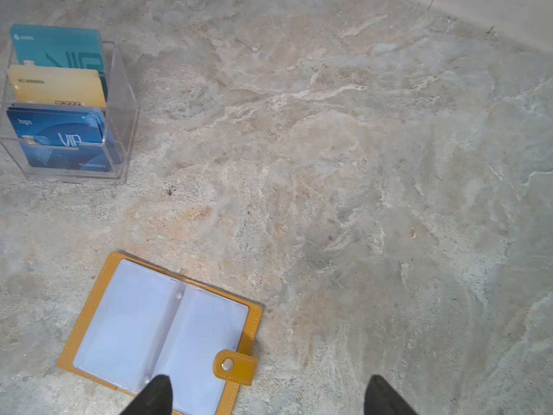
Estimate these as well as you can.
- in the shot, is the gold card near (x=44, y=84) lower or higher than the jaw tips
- In the shot, the gold card near (x=44, y=84) appears higher than the jaw tips.
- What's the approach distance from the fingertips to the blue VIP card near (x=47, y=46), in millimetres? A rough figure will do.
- 262 mm forward.
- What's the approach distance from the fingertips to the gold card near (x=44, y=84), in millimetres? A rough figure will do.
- 246 mm forward.
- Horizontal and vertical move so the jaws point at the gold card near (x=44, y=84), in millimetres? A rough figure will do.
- Move 210 mm to the left and 88 mm up.
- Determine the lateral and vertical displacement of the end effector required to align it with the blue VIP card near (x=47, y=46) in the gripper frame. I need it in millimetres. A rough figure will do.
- Roughly 207 mm to the left and 119 mm up.
